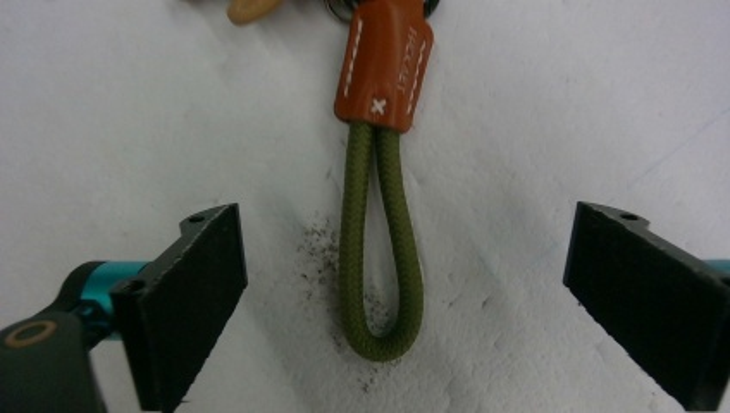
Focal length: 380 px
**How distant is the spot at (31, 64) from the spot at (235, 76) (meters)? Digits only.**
0.061

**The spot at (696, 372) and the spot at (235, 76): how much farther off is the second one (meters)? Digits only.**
0.051

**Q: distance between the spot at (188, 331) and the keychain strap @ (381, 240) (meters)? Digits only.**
0.061

